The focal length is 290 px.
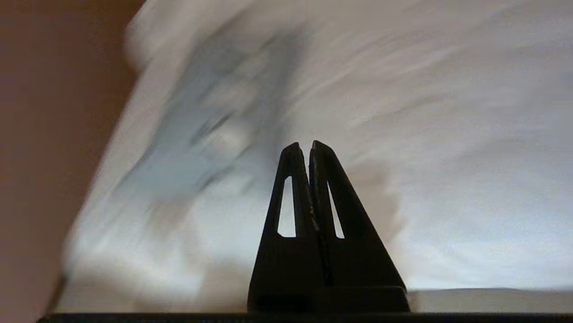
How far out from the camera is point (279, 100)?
2.628 ft

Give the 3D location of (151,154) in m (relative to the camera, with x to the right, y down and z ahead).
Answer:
(-0.313, -0.020, 0.659)

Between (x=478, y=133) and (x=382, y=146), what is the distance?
18.4cm

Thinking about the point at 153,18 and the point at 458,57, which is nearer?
the point at 458,57

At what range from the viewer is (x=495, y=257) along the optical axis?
0.49 m

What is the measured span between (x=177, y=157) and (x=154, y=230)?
221 mm

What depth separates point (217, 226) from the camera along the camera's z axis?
26.30 inches

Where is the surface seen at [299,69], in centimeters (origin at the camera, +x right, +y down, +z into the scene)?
(2.9, -28.1, 86.9)

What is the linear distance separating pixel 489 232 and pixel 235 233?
488 millimetres

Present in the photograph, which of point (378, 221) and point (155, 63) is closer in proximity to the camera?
point (378, 221)

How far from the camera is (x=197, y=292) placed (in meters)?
0.66

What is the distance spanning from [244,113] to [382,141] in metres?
0.31

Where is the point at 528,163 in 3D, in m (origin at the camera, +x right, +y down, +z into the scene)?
(0.429, 0.001, 0.521)

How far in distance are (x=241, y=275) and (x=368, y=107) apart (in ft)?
1.60

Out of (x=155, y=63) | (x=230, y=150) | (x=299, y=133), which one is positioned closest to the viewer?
(x=230, y=150)

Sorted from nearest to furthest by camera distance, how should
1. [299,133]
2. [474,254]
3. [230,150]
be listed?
[474,254] < [230,150] < [299,133]

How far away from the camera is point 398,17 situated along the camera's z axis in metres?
0.85

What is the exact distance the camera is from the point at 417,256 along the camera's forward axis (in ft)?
1.71

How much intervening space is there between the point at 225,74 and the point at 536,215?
688 mm

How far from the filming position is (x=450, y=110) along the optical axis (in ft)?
2.07

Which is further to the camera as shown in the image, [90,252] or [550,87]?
[90,252]

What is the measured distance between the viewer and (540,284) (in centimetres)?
46.5

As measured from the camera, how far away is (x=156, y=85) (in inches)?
42.48
